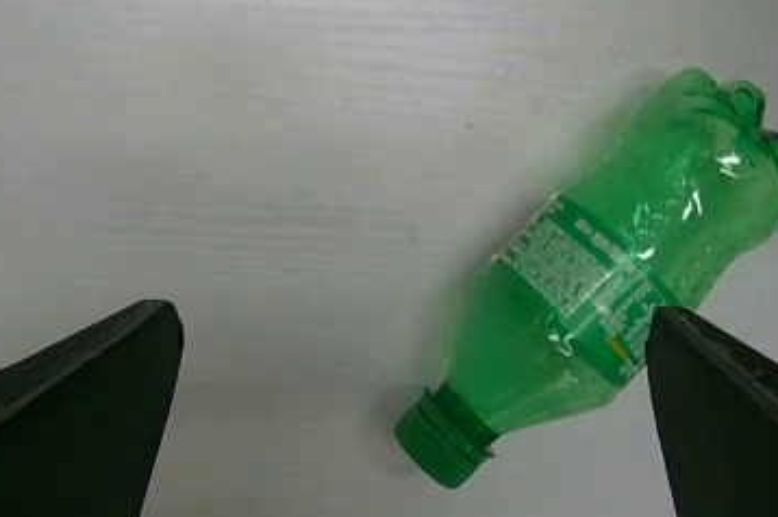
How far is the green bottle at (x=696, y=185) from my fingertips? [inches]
6
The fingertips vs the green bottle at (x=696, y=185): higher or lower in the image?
lower
